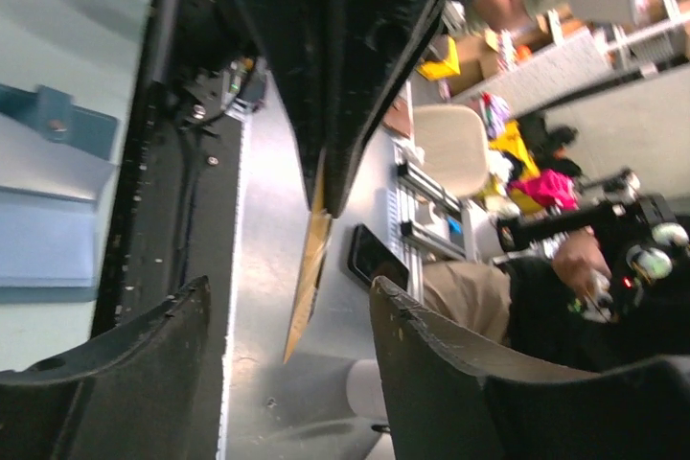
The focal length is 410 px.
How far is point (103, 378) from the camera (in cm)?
6.2
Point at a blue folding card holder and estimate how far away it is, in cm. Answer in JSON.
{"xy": [32, 143], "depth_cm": 28.8}
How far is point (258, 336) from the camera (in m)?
0.464
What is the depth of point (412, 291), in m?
0.755
